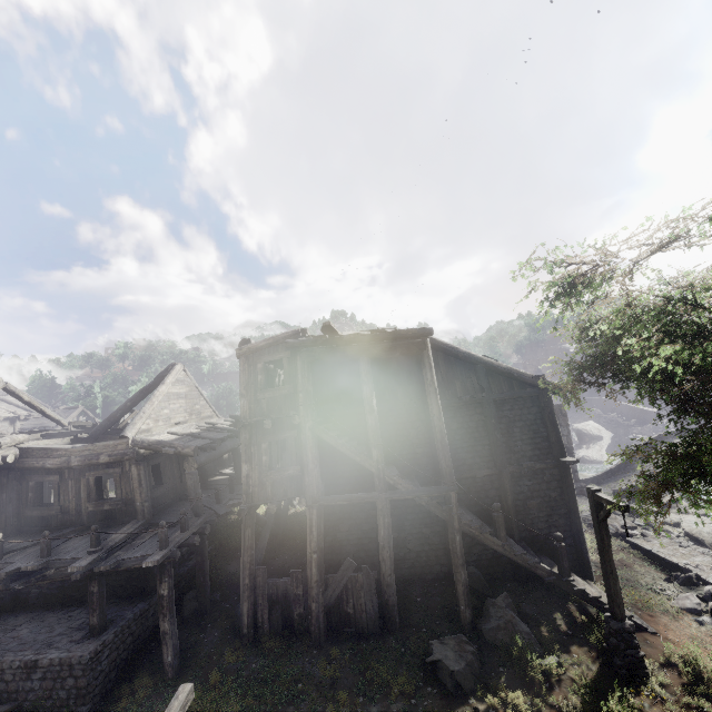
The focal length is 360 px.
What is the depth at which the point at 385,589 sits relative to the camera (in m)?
11.5

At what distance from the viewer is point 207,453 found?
48.9 ft

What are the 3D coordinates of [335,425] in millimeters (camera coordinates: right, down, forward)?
(-844, 2852, 14602)

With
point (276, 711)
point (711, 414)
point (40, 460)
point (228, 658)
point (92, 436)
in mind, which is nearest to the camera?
point (711, 414)

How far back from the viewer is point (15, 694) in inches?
378

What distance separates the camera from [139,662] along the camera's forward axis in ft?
36.2

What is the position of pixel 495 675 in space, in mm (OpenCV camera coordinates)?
(3827, 8767, 9758)

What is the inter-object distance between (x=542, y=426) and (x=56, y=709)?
1764 cm

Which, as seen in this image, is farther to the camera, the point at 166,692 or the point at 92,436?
the point at 92,436

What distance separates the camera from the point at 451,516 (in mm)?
11883

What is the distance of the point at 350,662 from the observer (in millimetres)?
10359

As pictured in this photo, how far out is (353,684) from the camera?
9.77m

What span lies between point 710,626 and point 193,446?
61.2ft

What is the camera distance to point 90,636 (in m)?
10.6

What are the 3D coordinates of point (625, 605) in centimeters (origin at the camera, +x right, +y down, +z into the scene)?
(950, 880, 1254)

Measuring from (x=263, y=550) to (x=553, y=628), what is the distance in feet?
32.5

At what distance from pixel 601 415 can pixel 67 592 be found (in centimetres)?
6814

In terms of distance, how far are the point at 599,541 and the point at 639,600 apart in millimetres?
5296

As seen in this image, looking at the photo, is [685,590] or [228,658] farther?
[685,590]

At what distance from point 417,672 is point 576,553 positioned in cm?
797

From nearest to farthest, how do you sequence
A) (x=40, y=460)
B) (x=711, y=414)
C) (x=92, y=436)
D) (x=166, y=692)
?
(x=711, y=414) → (x=166, y=692) → (x=40, y=460) → (x=92, y=436)

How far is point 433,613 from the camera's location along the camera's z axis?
11992 mm

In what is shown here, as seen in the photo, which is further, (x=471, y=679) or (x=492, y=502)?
(x=492, y=502)
